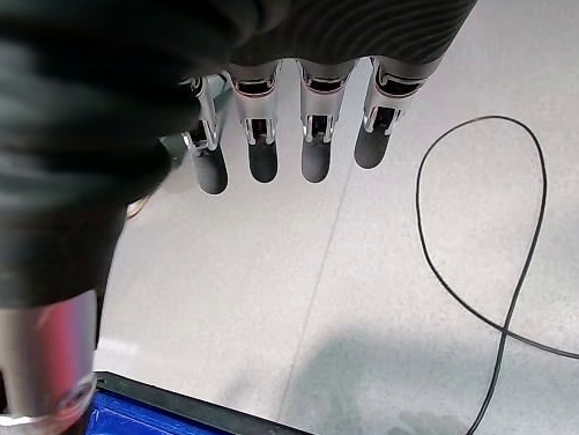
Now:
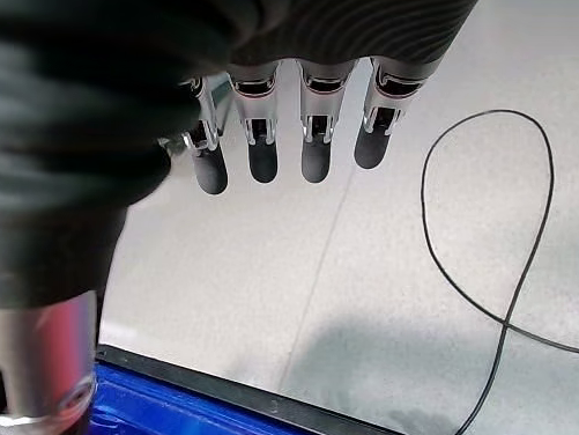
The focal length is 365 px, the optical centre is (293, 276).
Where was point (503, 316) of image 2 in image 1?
[501, 323]
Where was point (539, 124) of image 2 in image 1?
[529, 129]
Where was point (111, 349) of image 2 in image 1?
[111, 377]
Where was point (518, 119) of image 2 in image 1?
[509, 125]
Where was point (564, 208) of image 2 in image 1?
[558, 213]
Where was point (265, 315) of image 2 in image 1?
[266, 328]
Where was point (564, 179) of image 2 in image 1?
[557, 184]
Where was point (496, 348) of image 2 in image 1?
[496, 356]
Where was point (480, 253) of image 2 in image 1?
[476, 260]
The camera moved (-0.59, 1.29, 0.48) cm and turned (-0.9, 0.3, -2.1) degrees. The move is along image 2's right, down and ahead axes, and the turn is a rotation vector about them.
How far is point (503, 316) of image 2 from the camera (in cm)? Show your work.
Match in image 1: (501, 323)
Lens distortion: small
Corrected for the turn = (501, 323) rotated by (0.9, -0.3, 2.1) degrees = (496, 325)
Parallax in y = 325 - 316 = 9 px, too small to triangulate
Depth: about 52.7 cm
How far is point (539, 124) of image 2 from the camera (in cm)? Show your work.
Match in image 1: (529, 129)
Lens distortion: small
Corrected for the turn = (529, 129) rotated by (0.9, -0.3, 2.1) degrees = (533, 132)
Parallax in y = 132 - 124 = 8 px, too small to triangulate
Depth: about 66.6 cm
